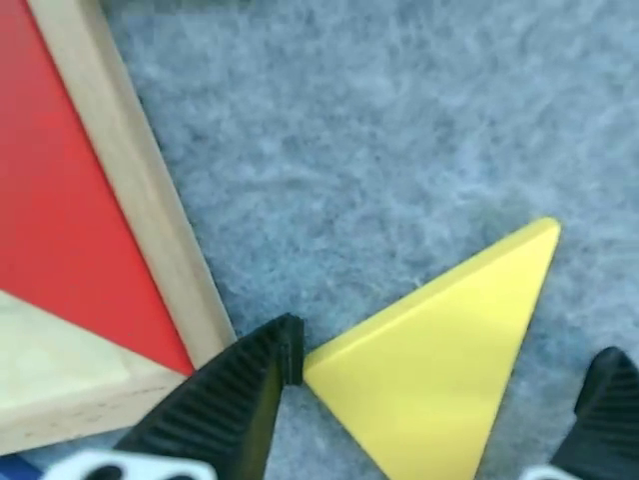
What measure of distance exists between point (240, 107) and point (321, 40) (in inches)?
0.87

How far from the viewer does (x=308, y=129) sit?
0.098 meters

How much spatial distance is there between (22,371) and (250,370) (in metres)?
0.069

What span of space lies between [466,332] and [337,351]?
0.100 ft

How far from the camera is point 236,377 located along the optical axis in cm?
9.4

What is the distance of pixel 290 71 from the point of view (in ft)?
0.309

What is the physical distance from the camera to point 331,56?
9.2 centimetres

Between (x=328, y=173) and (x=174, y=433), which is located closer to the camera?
(x=174, y=433)

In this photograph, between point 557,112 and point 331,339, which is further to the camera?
point 331,339

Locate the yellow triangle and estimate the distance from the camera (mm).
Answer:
[450,340], 105 mm

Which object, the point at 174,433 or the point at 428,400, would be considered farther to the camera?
the point at 428,400

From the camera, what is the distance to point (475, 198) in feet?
0.327

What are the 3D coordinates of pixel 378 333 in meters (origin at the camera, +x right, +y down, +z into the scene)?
(0.011, 0.022, 0.106)

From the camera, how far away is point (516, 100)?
0.302 ft

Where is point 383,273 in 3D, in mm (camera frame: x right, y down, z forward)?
(13, 8, 108)

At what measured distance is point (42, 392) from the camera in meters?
0.120

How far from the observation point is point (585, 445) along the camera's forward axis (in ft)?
0.256

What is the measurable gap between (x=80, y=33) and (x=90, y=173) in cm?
2.7
